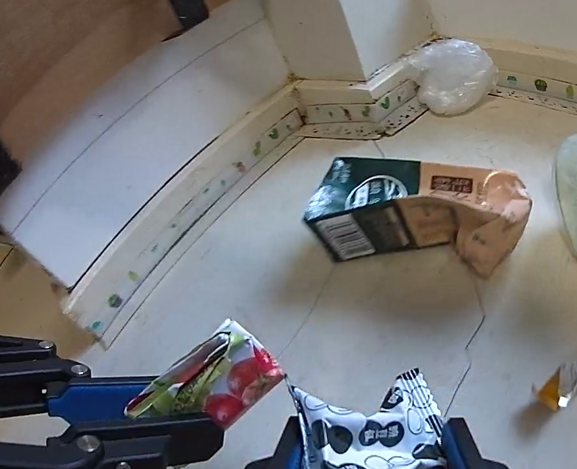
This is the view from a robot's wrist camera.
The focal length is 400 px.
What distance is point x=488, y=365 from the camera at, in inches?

Around 5.9 in

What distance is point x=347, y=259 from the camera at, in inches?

Around 8.8 in

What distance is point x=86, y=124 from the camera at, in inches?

Around 10.0 in

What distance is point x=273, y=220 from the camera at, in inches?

Around 11.1 in

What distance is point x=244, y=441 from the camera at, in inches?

Around 6.9 in

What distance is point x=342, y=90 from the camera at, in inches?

Around 12.2 in

